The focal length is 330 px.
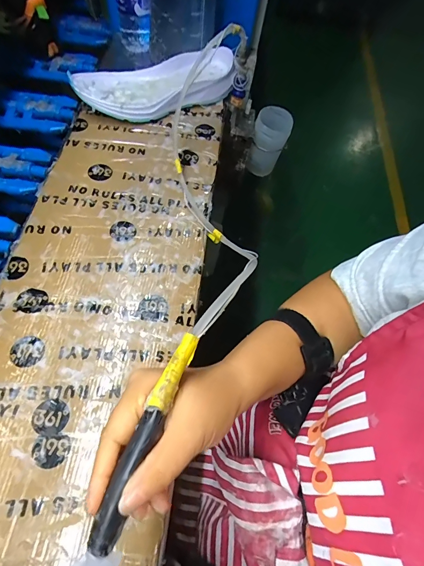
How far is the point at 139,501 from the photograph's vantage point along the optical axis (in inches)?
7.27

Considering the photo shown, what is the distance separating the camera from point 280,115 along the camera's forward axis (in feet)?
2.303

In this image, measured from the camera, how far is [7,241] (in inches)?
17.83

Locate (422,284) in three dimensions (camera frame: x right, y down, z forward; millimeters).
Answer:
(151, 1, 237)

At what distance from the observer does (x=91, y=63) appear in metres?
0.667

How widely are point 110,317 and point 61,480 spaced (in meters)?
0.164

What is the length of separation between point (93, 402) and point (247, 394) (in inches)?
7.09

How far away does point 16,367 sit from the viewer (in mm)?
344

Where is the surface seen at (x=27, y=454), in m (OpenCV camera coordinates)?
(-0.174, 0.161, 0.311)

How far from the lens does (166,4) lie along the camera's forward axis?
532mm

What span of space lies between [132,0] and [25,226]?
441 millimetres

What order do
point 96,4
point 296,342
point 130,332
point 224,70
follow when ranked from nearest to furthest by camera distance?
1. point 296,342
2. point 130,332
3. point 224,70
4. point 96,4

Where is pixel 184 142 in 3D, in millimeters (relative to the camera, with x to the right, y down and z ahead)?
(-44, -230, 541)

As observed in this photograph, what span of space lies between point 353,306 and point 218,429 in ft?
0.572

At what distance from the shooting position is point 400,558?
16.1 centimetres

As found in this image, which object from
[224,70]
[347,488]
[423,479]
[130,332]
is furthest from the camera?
[224,70]

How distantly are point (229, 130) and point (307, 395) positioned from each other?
0.539 metres

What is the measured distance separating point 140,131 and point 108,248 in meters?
0.231

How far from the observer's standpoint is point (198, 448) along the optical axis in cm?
19.8

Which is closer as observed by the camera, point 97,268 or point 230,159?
point 97,268

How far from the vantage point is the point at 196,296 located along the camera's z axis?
408mm

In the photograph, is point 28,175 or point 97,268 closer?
point 97,268

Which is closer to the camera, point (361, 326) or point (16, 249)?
point (361, 326)
